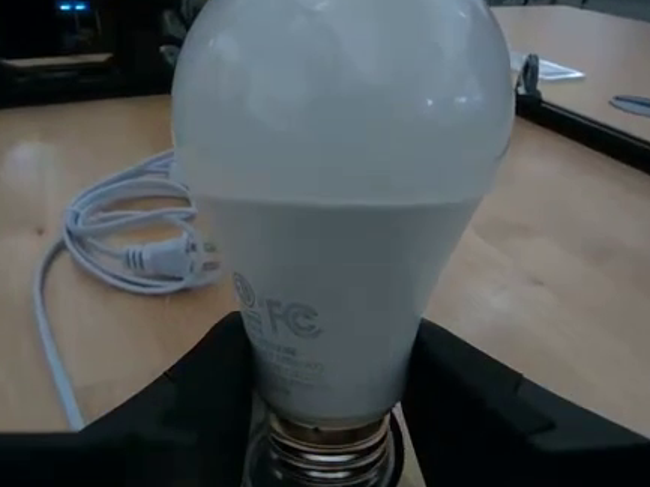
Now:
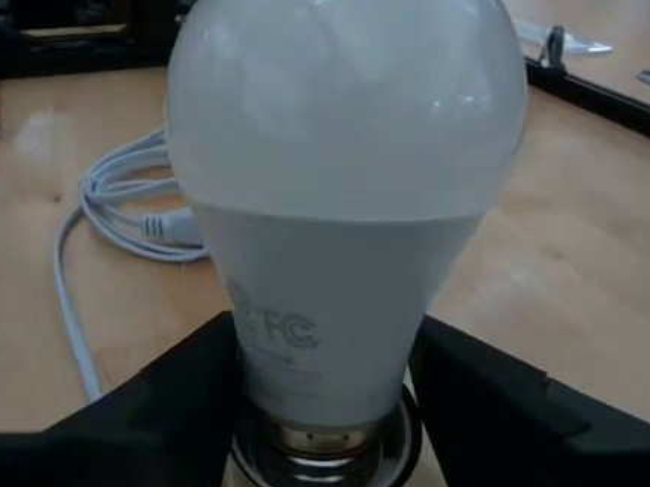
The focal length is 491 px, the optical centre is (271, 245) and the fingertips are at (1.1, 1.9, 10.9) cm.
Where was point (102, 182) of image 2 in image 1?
[85, 214]
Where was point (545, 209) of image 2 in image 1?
[525, 236]
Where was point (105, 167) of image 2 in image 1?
[88, 198]
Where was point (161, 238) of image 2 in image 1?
[142, 270]
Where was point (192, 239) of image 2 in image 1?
[174, 271]
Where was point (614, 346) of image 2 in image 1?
[593, 372]
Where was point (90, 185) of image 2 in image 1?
[72, 217]
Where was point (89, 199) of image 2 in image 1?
[70, 231]
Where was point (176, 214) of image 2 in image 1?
[157, 246]
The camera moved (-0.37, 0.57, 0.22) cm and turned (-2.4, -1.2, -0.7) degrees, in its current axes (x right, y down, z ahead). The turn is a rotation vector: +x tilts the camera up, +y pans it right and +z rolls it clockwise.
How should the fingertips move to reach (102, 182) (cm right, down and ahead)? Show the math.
In image 1: (85, 214)
Lens distortion: small
Corrected for the turn = (85, 214) rotated by (2.4, 1.2, 0.7) degrees = (97, 191)
Shift in y = 191 - 182 = 9 px, too small to triangulate
Depth by eye ≈ 29.9 cm
Right of the camera = (x - centre x) × depth / focal length = (102 - 271) × 29.9 / 491 = -10.3 cm
Down from the camera = (y - centre y) × depth / focal length = (182 - 245) × 29.9 / 491 = -3.8 cm
From the fingertips = (right, down, depth) - fingertips = (-10.3, -3.8, 29.9) - (1.1, 1.9, 10.9) = (-11.4, -5.7, 19.0) cm
Would the fingertips close on that exact spot? no
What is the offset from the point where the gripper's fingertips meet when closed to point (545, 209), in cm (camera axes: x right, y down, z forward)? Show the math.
In image 1: (525, 236)
Lens distortion: small
Corrected for the turn = (525, 236) rotated by (2.4, 1.2, 0.7) degrees = (539, 218)
Shift in y = 218 - 209 = 9 px, too small to triangulate
Depth by eye ≈ 31.3 cm
Right of the camera = (x - centre x) × depth / focal length = (545 - 271) × 31.3 / 491 = 17.5 cm
Down from the camera = (y - centre y) × depth / focal length = (209 - 245) × 31.3 / 491 = -2.3 cm
From the fingertips = (right, down, depth) - fingertips = (17.5, -2.3, 31.3) - (1.1, 1.9, 10.9) = (16.4, -4.2, 20.4) cm
Would the fingertips close on that exact spot? no
